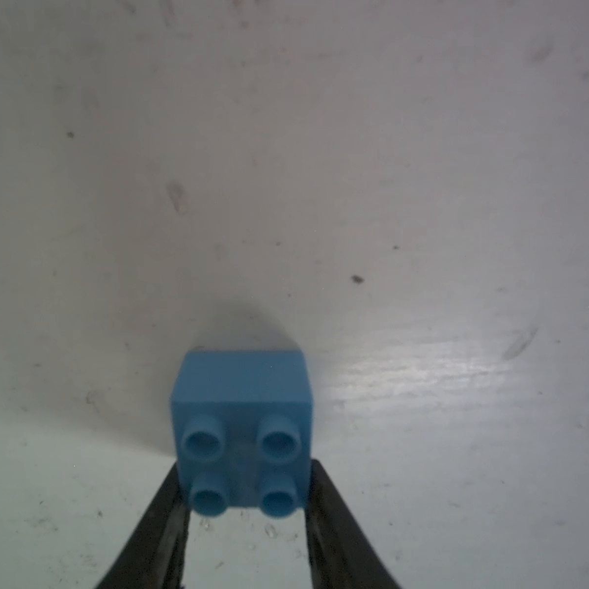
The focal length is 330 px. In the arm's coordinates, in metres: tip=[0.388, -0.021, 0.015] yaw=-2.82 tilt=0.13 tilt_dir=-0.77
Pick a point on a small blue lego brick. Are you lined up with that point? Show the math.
Small blue lego brick: pixel (242, 395)
Spot straight below the gripper: (249, 476)
Offset right in the image ~ -0.002 m
Offset up in the image ~ 0.033 m
Image right, in the arm's axes = (cos(yaw), sin(yaw)) = (cos(-2.82), sin(-2.82)) = (-0.949, -0.316)
Image up, in the arm's axes = (-sin(yaw), cos(yaw)) = (0.316, -0.949)
Move = offset right * image right + offset up * image up = -0.002 * (-0.949, -0.316) + 0.033 * (0.316, -0.949) = (0.012, -0.031) m
New position = tip + move = (0.388, -0.021) + (0.012, -0.031) = (0.400, -0.052) m
Distance to move = sqrt(0.012**2 + (-0.031)**2) = 0.033 m
Lined up (within 0.02 m)? 0.033 >= 0.02, so no
